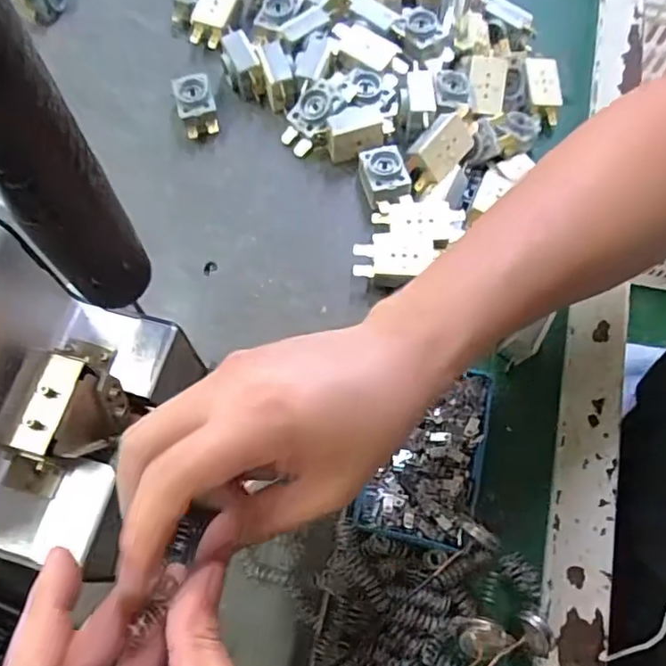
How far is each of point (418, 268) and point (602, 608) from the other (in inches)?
9.12

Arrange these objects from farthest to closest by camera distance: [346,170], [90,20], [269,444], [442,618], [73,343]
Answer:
[90,20] → [346,170] → [442,618] → [73,343] → [269,444]

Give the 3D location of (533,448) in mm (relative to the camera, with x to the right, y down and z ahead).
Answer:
(129, 76, 358)

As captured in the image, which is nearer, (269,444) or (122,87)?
(269,444)

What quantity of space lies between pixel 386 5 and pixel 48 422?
37.4 centimetres

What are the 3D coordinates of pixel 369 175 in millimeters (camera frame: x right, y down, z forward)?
(24, -102, 384)

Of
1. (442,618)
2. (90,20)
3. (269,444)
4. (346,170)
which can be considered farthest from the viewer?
(90,20)

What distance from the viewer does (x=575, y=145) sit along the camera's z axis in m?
0.30

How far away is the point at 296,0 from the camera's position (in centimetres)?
44.6

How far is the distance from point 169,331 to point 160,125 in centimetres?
22.2

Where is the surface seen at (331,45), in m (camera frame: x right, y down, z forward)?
(-0.002, -0.205, 0.428)

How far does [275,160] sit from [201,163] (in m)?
0.05

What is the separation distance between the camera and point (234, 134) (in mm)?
423

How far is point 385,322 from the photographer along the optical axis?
0.25 m

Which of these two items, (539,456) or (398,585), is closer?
(398,585)

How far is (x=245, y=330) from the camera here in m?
0.36

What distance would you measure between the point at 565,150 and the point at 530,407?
16.2cm

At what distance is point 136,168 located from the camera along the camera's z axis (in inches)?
16.23

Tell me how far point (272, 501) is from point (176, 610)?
5.2 cm

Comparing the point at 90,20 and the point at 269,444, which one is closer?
the point at 269,444

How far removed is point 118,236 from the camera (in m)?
0.22

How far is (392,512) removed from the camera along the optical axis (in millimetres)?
328

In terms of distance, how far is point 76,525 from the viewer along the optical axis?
23.9cm
